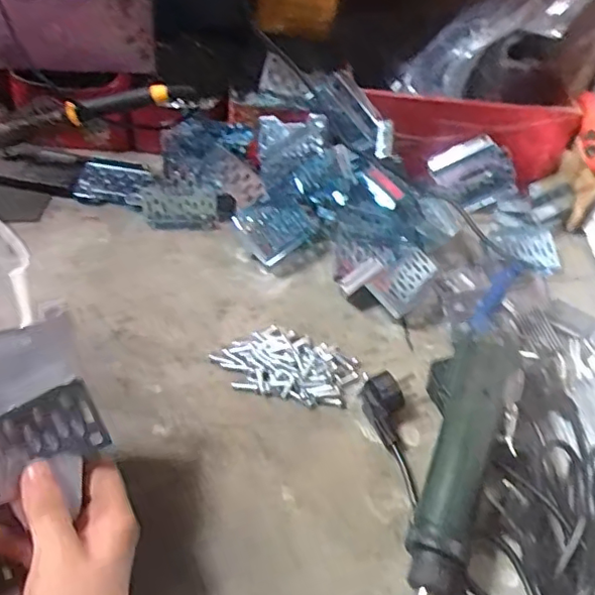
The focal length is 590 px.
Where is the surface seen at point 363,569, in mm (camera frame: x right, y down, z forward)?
(46, 187, 403)

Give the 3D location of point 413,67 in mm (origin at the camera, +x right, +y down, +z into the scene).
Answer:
(129, -255, 647)

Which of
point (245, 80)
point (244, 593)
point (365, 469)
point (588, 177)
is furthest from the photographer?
point (245, 80)

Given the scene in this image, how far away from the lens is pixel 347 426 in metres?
0.481

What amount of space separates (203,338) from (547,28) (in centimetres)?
45.4

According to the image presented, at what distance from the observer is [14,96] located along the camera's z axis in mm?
650

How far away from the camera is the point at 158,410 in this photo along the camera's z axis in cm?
47.4

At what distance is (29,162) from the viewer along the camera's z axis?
0.646 m

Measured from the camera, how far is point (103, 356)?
1.662 ft

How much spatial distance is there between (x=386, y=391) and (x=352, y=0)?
605 mm

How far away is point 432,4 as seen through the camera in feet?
2.843

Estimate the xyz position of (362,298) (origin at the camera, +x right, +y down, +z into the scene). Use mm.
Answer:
(62, 0, 558)

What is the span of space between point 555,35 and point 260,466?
504 millimetres

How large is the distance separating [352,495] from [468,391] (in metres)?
0.118

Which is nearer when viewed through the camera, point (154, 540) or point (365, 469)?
point (154, 540)

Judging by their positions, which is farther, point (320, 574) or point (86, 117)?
point (86, 117)

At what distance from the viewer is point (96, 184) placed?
62.9 centimetres

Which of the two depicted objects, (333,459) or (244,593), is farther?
(333,459)

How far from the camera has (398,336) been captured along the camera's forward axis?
1.810ft

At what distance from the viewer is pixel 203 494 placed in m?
0.431

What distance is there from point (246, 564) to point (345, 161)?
0.399 m

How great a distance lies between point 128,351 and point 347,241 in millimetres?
243

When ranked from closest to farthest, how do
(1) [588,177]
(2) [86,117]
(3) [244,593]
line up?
1. (3) [244,593]
2. (2) [86,117]
3. (1) [588,177]
